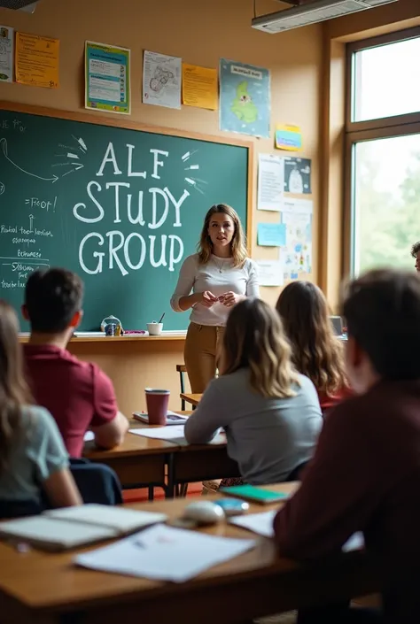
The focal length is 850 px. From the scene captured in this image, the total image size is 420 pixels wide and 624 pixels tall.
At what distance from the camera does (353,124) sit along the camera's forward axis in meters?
6.34

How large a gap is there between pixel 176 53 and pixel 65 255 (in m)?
1.58

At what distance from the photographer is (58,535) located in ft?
5.11

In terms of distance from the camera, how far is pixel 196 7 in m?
5.64

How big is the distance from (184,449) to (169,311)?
289 cm

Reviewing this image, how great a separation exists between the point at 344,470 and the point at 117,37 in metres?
4.38

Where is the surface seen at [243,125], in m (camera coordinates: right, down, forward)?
(0.23, -1.31, 5.91)

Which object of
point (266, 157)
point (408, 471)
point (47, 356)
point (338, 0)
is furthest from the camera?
point (266, 157)

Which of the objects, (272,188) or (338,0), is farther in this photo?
(272,188)

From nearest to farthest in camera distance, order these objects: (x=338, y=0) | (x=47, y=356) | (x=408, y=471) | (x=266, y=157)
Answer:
(x=408, y=471) → (x=47, y=356) → (x=338, y=0) → (x=266, y=157)

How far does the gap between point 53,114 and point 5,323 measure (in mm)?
3527

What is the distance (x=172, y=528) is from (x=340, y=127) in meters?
5.19

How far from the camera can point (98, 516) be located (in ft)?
5.51

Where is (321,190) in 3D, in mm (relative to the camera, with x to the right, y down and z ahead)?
(843, -921, 6410)

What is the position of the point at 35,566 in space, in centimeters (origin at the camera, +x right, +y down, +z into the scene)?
(-30, 43, 144)

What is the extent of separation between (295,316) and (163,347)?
260 cm

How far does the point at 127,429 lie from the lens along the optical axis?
2.80 meters

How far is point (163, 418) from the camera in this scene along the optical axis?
3123 millimetres

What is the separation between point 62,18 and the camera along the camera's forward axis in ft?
16.4

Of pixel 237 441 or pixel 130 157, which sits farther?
pixel 130 157

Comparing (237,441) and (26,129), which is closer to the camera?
(237,441)

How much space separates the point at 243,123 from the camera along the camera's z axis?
19.4ft

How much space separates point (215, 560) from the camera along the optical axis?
1462 millimetres
